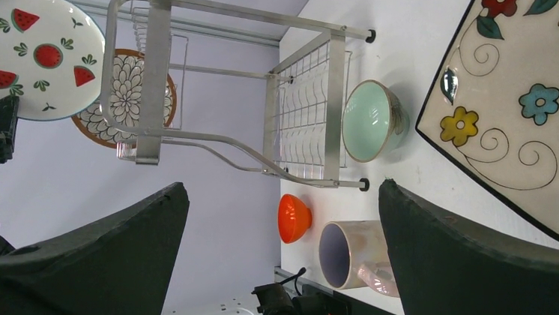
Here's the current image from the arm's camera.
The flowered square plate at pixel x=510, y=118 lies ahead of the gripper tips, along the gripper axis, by 14.5 cm.
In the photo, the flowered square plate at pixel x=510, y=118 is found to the right of the gripper.
